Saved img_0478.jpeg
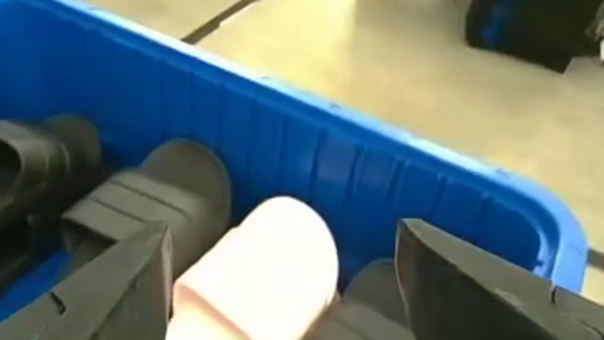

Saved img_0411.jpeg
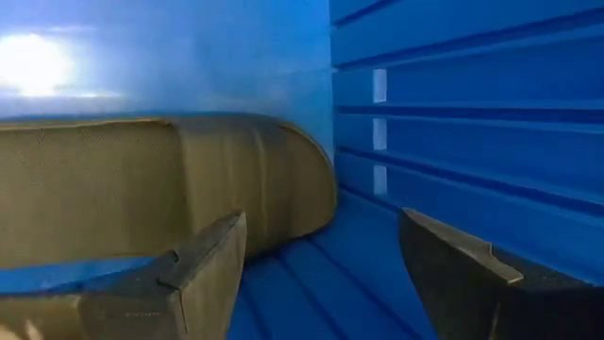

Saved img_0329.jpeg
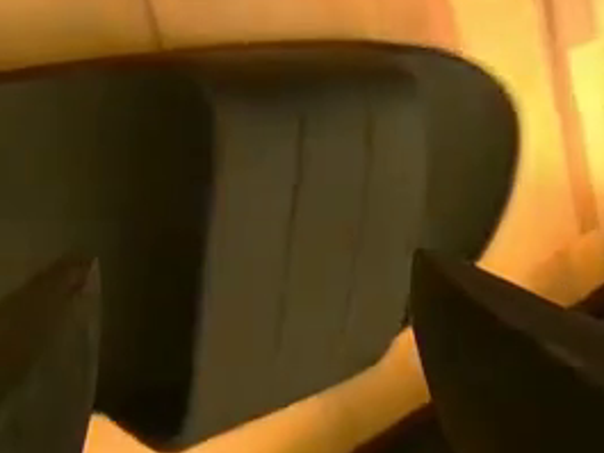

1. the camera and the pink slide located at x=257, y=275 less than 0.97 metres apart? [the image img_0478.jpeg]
yes
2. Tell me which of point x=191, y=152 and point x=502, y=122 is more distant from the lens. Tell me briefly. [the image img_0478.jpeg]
Between point x=191, y=152 and point x=502, y=122, the more distant from the lens is point x=502, y=122.
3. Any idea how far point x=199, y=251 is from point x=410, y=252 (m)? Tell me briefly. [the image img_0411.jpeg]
The distance of point x=199, y=251 from point x=410, y=252 is about 0.06 metres.
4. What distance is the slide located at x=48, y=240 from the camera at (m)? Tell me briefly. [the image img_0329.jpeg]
Looking through the camera, the slide located at x=48, y=240 is about 0.18 metres away.
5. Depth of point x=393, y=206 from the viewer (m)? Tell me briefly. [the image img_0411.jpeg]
Point x=393, y=206 appears at a camera distance of 0.19 metres.
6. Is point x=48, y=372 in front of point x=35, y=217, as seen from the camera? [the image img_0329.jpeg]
yes
